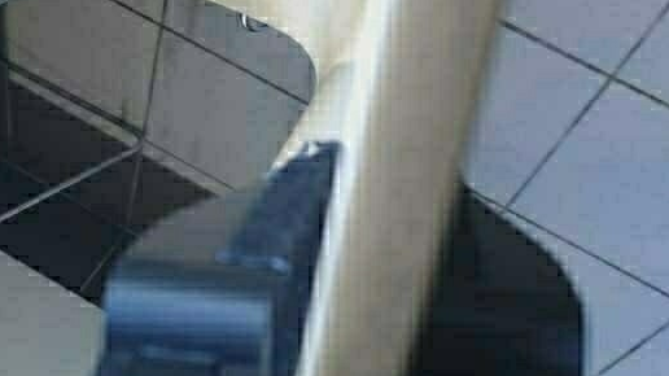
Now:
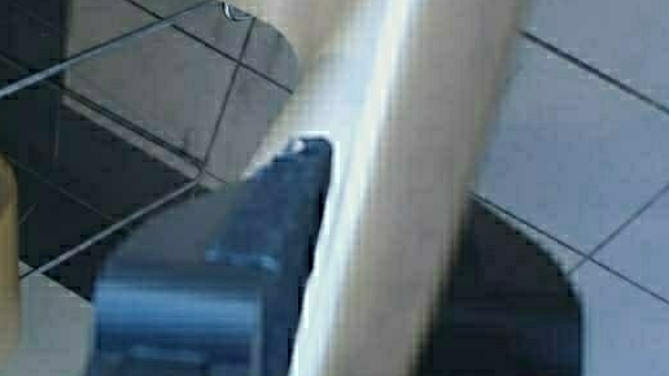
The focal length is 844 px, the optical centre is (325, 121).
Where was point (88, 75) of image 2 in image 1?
[26, 46]
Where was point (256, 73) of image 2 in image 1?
[179, 36]
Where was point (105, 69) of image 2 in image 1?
[41, 39]
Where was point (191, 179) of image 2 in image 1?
[129, 147]
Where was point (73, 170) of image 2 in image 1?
[23, 145]
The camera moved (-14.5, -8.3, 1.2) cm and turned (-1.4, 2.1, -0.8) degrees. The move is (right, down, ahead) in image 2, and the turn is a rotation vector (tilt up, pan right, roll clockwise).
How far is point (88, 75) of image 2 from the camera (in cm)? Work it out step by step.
Same point in image 1: (26, 46)
Lens distortion: small
Corrected for the turn = (26, 46) rotated by (1.4, -2.1, 0.8) degrees = (-9, 20)
Parallax in x = -9 − 88 = -97 px
Pixels from centre = -9 − 325 = -334 px
Depth = (focal length × move right − pixels from centre × move ahead) ÷ parallax = (844 × (-14.5) − (-334) × 1.2) ÷ (-97) = (-12238 − (-400.8)) ÷ (-97) = -11837.2 ÷ (-97) = 122.0 cm
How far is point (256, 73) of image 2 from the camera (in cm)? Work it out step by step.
Same point in image 1: (179, 36)
Lens distortion: small
Corrected for the turn = (179, 36) rotated by (1.4, -2.1, 0.8) degrees = (148, 12)
Parallax in x = 148 − 256 = -108 px
Pixels from centre = 148 − 325 = -177 px
Depth = (focal length × move right − pixels from centre × move ahead) ÷ parallax = (844 × (-14.5) − (-177) × 1.2) ÷ (-108) = (-12238 − (-212.4)) ÷ (-108) = -12025.6 ÷ (-108) = 111.3 cm
